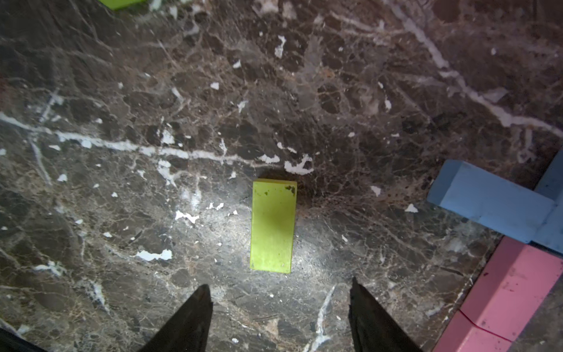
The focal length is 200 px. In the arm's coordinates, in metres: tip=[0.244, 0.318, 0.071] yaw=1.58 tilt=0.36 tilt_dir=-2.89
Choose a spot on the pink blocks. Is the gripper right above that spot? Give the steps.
Pink blocks: at (512, 283)
Spot straight below the gripper: (285, 252)
Gap right in the image ≈ 0.149 m
Gap up in the image ≈ -0.015 m
Image right, in the arm's axes = (cos(yaw), sin(yaw)) = (cos(1.58), sin(1.58)) = (-0.009, 1.000)
Image up, in the arm's axes = (-sin(yaw), cos(yaw)) = (-1.000, -0.009)
Move = gap right × image right + gap up × image up = 0.149 × (-0.009, 1.000) + (-0.015) × (-1.000, -0.009) = (0.014, 0.149) m
New position = tip + move = (0.244, 0.318) + (0.014, 0.149) = (0.258, 0.467) m
Length of the move = √(0.014² + 0.149²) = 0.150 m
Lined up (within 0.02 m)? 0.150 ≥ 0.02, so no
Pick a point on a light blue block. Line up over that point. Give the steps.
Light blue block: at (487, 204)
Spot straight below the gripper: (285, 252)
Gap right in the image ≈ 0.125 m
Gap up in the image ≈ 0.034 m
Image right, in the arm's axes = (cos(yaw), sin(yaw)) = (cos(1.58), sin(1.58)) = (-0.009, 1.000)
Image up, in the arm's axes = (-sin(yaw), cos(yaw)) = (-1.000, -0.009)
Move = gap right × image right + gap up × image up = 0.125 × (-0.009, 1.000) + 0.034 × (-1.000, -0.009) = (-0.035, 0.125) m
New position = tip + move = (0.244, 0.318) + (-0.035, 0.125) = (0.209, 0.443) m
Length of the move = √((-0.035)² + 0.125²) = 0.130 m
Lined up to begin with (within 0.02 m)? 0.130 ≥ 0.02, so no
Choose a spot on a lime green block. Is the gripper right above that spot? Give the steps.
Lime green block: at (273, 225)
Spot straight below the gripper: (285, 252)
Gap right in the image ≈ -0.008 m
Gap up in the image ≈ 0.018 m
Image right, in the arm's axes = (cos(yaw), sin(yaw)) = (cos(1.58), sin(1.58)) = (-0.009, 1.000)
Image up, in the arm's axes = (-sin(yaw), cos(yaw)) = (-1.000, -0.009)
Move = gap right × image right + gap up × image up = -0.008 × (-0.009, 1.000) + 0.018 × (-1.000, -0.009) = (-0.018, -0.008) m
New position = tip + move = (0.244, 0.318) + (-0.018, -0.008) = (0.226, 0.310) m
Length of the move = √((-0.018)² + (-0.008)²) = 0.01970 m
Lined up (within 0.02 m)? 0.01970 < 0.02, so yes
